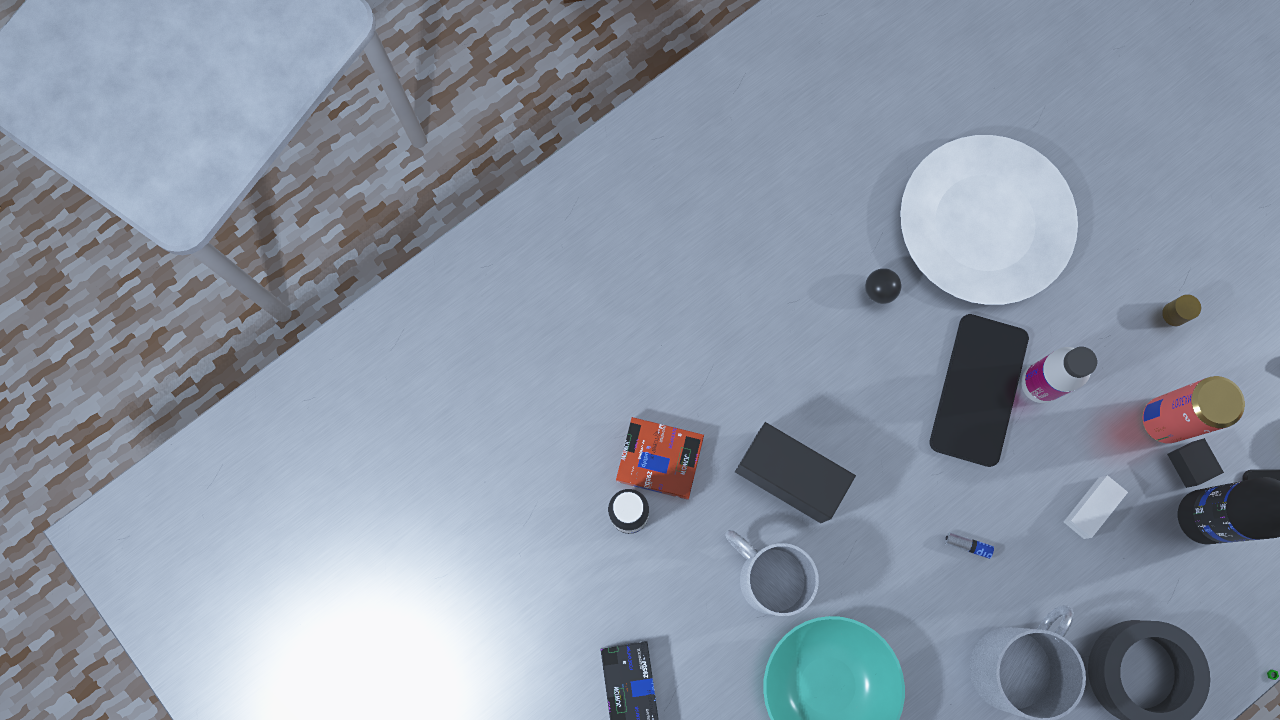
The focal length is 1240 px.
straight-line distance the mug @ [776, 577] to the block @ [1095, 507] (feet)	1
depth to the bottle @ [628, 511] (feet)	4
the block @ [1095, 507] camera distance (feet)	4
true distance pixel [852, 639] to the bottle @ [628, 511] (feet)	1
lens-to-mug @ [776, 577] distance (feet)	4
pixel [1027, 631] observed depth (feet)	4
